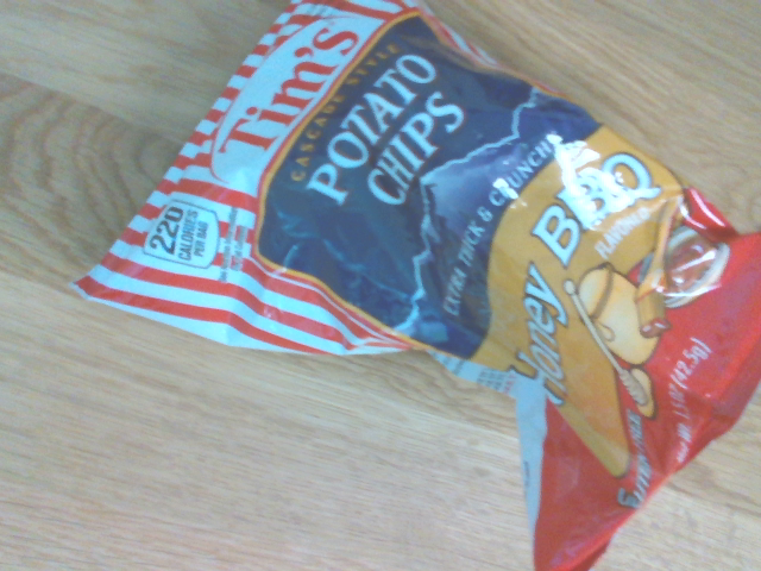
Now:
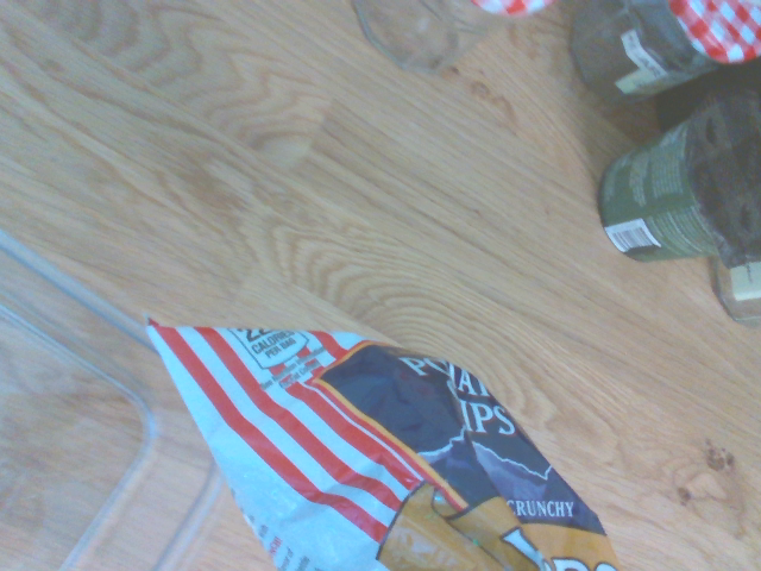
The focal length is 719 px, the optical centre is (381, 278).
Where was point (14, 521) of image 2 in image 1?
out of view
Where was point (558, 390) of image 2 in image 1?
[555, 77]
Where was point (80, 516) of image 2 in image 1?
out of view
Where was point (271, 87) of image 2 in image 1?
out of view
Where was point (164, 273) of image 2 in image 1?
out of view
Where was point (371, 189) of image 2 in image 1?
out of view
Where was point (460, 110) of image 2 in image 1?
out of view
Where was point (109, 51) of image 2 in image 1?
out of view
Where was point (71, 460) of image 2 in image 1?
out of view
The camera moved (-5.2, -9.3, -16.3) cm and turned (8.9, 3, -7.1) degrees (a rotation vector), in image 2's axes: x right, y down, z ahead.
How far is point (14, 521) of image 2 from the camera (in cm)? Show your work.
Match in image 1: out of view, so can't triangulate
Depth by eye ≈ 30.9 cm
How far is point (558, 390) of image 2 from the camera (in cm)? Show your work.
Match in image 1: (555, 77)
Lens distortion: small
Corrected for the turn = (555, 77) rotated by (-8.9, -3, 7.1) degrees = (527, 214)
Disparity in y = 214 − 390 = -176 px
Pixels from centre = 214 − 278 = -64 px
Depth = (focal length × move down − pixels from centre × move ahead) / disparity = (719 × (-9.3) − (-64) × (-16.3)) / (-176) = (-6686.7 − 1043.2) / (-176) = -7729.9 / (-176) = 43.9 cm
